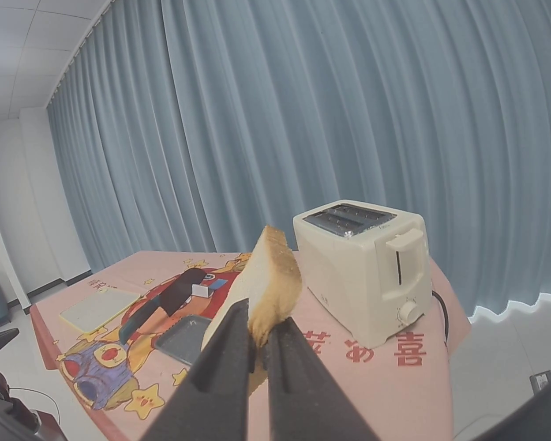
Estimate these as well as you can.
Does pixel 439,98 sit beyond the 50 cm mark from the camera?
yes
